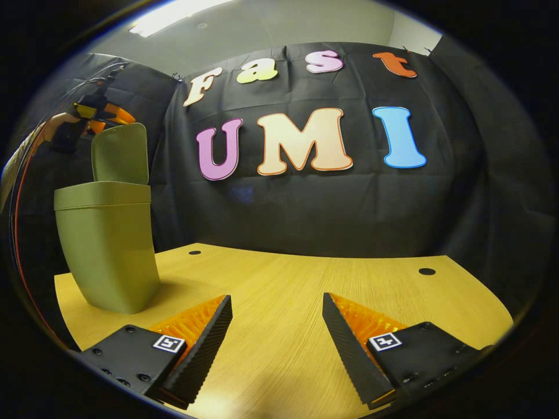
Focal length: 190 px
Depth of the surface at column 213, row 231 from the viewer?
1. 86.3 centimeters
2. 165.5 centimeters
1. 86.3 centimeters
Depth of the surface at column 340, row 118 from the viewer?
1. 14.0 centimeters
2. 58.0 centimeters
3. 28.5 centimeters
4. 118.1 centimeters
2. 58.0 centimeters
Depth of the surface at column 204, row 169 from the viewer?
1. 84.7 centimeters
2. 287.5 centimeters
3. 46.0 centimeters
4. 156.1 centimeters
1. 84.7 centimeters
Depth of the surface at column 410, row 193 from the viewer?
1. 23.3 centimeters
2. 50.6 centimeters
2. 50.6 centimeters
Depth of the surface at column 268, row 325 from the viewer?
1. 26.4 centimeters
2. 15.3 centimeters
1. 26.4 centimeters
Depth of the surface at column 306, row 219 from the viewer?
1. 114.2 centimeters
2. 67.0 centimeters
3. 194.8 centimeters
2. 67.0 centimeters
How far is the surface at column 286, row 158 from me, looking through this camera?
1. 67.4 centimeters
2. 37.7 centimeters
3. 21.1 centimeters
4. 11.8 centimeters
1. 67.4 centimeters
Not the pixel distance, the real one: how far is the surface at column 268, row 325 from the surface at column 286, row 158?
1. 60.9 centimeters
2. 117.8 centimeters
1. 60.9 centimeters
